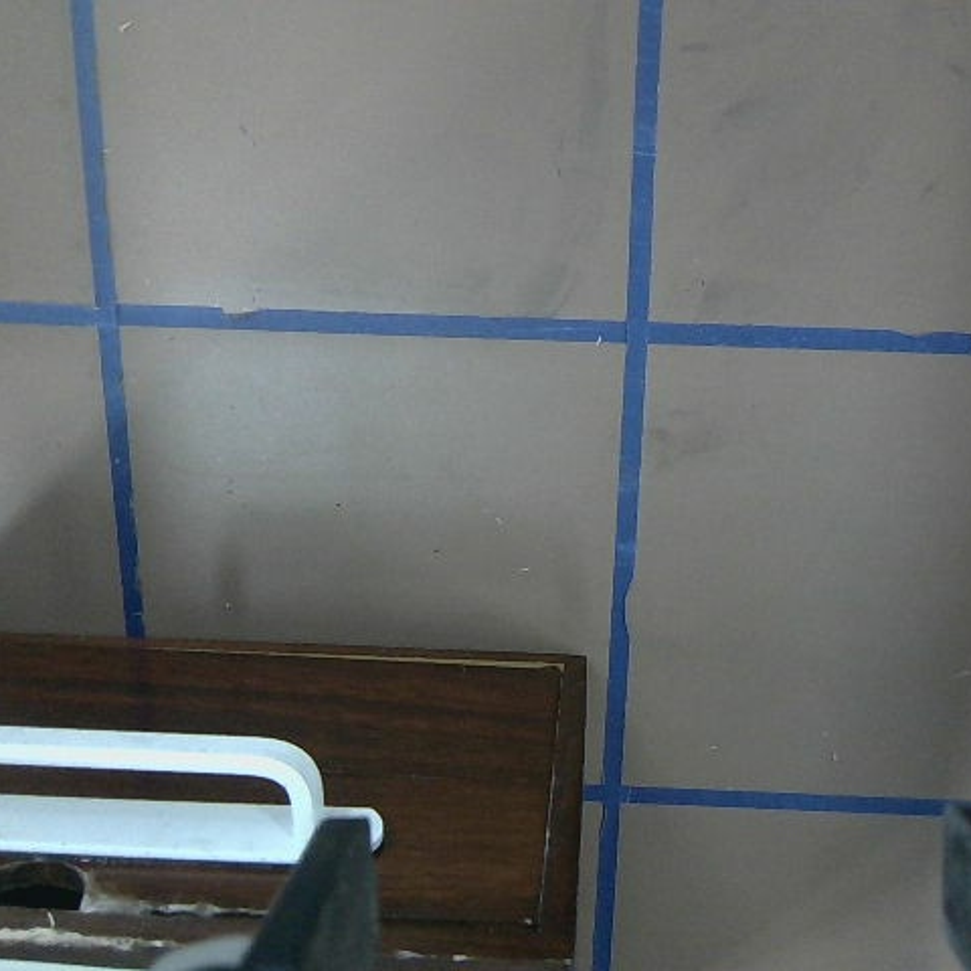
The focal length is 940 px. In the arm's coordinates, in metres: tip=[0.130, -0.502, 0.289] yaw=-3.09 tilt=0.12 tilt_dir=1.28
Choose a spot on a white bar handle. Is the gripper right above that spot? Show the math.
White bar handle: pixel (47, 824)
Going straight down, the gripper lands at: (632, 483)
Gap right in the image ~ -0.197 m
Gap up in the image ~ -0.081 m
Image right, in the arm's axes = (cos(yaw), sin(yaw)) = (cos(-3.09), sin(-3.09)) = (-0.999, -0.052)
Image up, in the arm's axes = (-sin(yaw), cos(yaw)) = (0.052, -0.999)
Move = gap right * image right + gap up * image up = -0.197 * (-0.999, -0.052) + (-0.081) * (0.052, -0.999) = (0.193, 0.091) m
Target = tip + move = (0.130, -0.502) + (0.193, 0.091) = (0.323, -0.411) m
Length of the move = sqrt(0.193**2 + 0.091**2) = 0.213 m
Lined up (within 0.02 m)? 0.213 >= 0.02, so no
